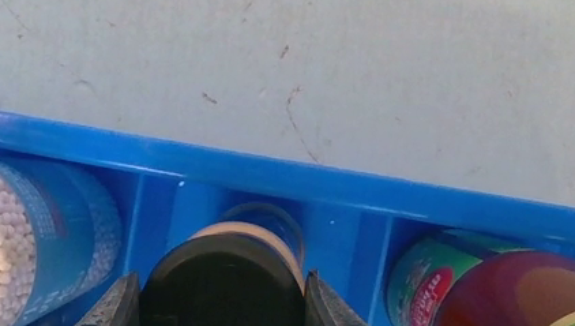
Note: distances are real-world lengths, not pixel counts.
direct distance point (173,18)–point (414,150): 12 cm
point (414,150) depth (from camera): 25 cm
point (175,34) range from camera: 25 cm
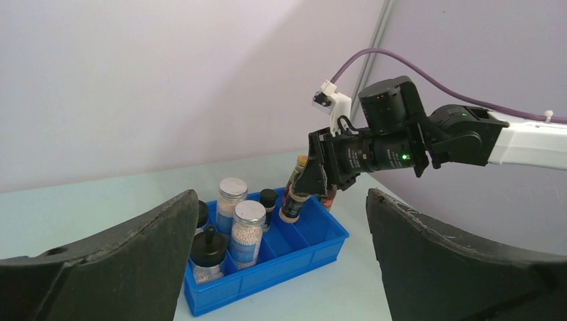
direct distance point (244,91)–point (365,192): 50 cm
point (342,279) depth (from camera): 63 cm
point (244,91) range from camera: 84 cm
